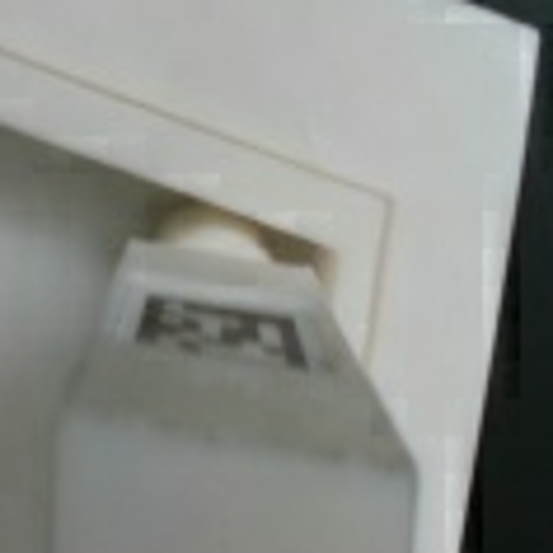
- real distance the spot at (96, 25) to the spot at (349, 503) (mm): 79
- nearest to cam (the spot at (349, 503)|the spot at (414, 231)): spot at (349, 503)
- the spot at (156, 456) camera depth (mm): 62
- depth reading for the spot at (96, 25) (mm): 125
